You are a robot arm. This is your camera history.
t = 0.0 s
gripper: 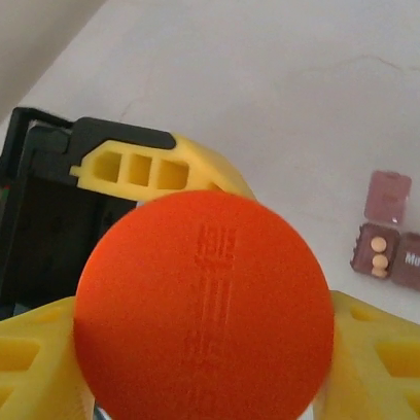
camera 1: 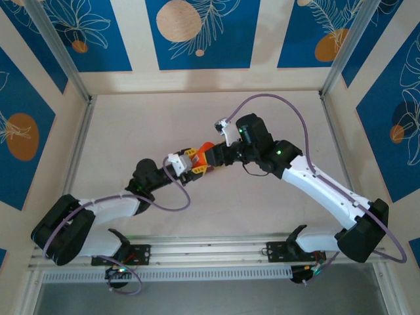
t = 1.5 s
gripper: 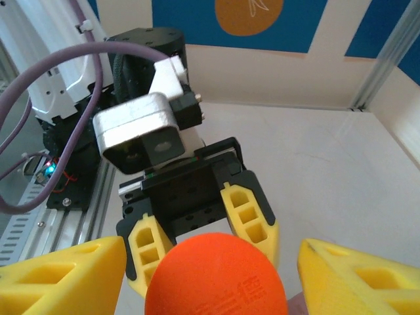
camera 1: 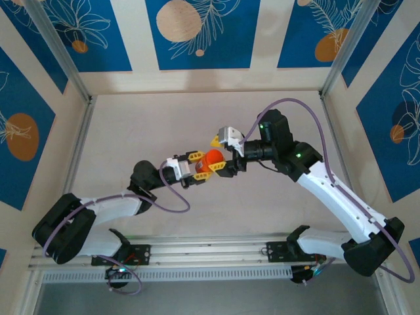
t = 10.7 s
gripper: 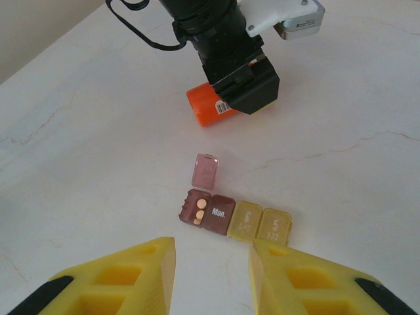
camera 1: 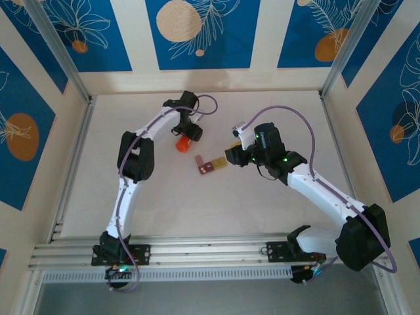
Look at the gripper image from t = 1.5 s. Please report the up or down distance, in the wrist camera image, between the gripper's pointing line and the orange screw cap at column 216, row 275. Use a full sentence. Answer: Looking through the wrist camera, the vertical separation between the gripper's forward line and the orange screw cap at column 216, row 275 is 1 mm down.
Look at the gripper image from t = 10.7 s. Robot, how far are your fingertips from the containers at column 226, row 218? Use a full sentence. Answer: The containers at column 226, row 218 lies roughly 177 mm from the fingertips.
